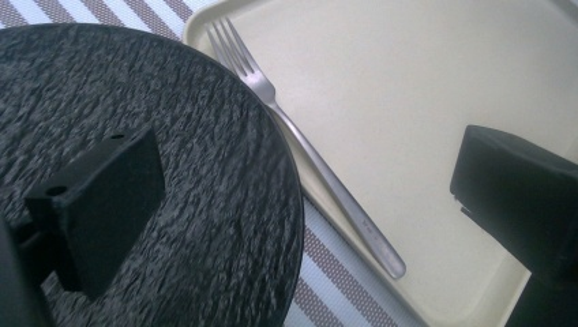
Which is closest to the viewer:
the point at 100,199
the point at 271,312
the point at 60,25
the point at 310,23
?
the point at 100,199

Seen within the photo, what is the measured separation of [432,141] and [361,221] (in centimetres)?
9.0

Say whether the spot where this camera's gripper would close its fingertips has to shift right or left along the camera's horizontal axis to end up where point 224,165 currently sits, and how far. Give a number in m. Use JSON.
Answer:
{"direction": "left", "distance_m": 0.040}

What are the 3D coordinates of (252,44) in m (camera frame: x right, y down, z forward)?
(-0.026, -0.086, 0.212)

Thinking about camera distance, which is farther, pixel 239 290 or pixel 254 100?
pixel 254 100

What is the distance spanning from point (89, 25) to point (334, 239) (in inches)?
7.23

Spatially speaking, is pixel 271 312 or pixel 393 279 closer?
pixel 271 312

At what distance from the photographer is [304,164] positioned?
0.186 metres

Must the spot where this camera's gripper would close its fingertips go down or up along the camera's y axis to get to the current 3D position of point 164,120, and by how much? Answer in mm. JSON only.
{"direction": "up", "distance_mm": 20}

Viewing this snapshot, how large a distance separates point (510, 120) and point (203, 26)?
10.03 inches

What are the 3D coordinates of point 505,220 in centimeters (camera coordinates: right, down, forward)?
(5.2, 1.3, 7.0)

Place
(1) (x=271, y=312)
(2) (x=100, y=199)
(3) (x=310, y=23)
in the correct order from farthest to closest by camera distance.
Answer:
(3) (x=310, y=23)
(1) (x=271, y=312)
(2) (x=100, y=199)

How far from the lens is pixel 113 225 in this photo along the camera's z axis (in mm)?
65

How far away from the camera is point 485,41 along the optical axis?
0.279 meters

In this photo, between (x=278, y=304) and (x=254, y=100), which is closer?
(x=278, y=304)

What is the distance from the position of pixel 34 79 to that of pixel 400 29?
259 mm

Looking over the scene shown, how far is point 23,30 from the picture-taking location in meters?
0.152

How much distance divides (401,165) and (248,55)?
130mm

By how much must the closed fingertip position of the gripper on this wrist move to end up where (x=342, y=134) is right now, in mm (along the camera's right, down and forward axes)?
(32, -15, 93)

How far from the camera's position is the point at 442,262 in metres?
0.184

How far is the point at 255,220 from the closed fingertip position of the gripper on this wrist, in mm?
58

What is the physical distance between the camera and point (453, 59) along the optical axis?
25.7 centimetres

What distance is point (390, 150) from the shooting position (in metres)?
0.204

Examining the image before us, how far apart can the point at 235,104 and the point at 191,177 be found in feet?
0.160

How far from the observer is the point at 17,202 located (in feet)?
0.443

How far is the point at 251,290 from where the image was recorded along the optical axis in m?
0.137

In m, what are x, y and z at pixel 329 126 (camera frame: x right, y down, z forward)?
(0.027, -0.026, 0.201)
